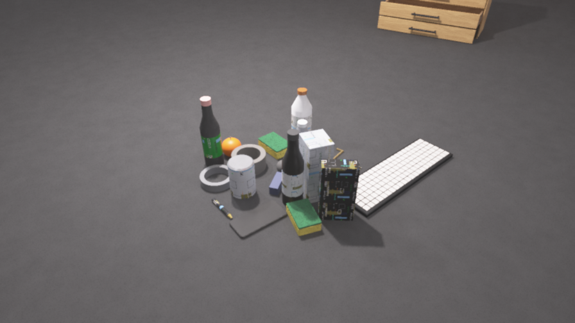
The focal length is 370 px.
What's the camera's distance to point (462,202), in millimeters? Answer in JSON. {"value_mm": 1057}
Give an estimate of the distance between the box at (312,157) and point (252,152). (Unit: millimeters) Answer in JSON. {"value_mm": 308}
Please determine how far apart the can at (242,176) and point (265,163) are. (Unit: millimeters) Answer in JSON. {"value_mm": 172}
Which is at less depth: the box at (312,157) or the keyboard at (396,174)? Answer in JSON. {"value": "box"}
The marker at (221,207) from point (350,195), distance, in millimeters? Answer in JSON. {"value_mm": 353}
